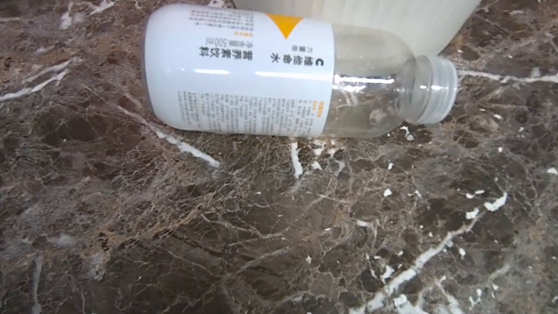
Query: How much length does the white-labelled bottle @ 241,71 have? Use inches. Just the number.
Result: 7.2
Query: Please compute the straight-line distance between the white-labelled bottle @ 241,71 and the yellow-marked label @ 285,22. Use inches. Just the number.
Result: 1.4
